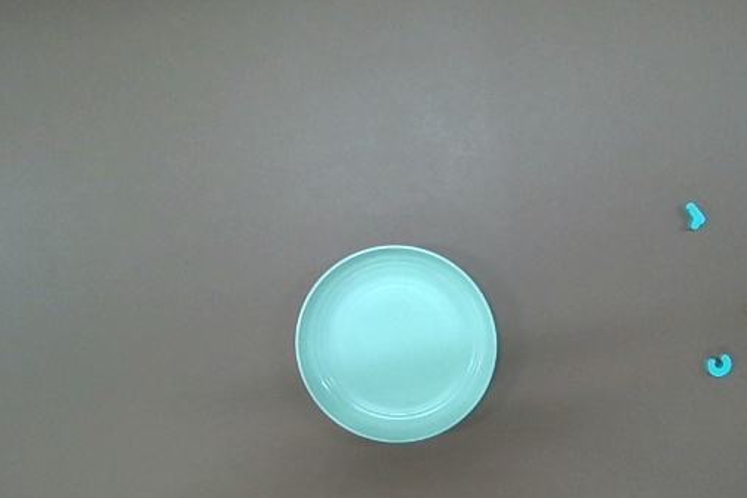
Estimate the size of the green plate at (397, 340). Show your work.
True span ≈ 19.6 cm
Edges: (297, 344), (495, 344)
Apparent span = 495 − 297 = 198 px
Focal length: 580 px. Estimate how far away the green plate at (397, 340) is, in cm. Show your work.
Distance = focal length × true span ÷ apparent span = 580 × 19.6 ÷ 198 = 57.4 cm
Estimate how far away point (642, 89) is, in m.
0.548
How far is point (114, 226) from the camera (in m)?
0.567
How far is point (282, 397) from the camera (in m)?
0.598
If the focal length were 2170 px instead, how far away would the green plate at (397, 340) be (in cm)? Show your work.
Distance = focal length × true span ÷ apparent span = 2170 × 19.6 ÷ 198 = 214.8 cm
